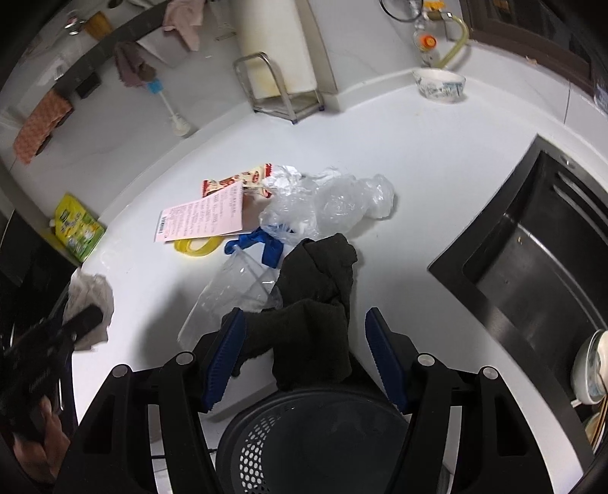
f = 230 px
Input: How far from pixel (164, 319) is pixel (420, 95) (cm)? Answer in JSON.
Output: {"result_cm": 62.1}
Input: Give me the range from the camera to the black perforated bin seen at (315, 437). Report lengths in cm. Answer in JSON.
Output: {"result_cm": 13.2}
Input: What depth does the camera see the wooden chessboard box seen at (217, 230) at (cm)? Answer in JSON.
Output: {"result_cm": null}
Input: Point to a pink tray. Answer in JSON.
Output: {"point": null}
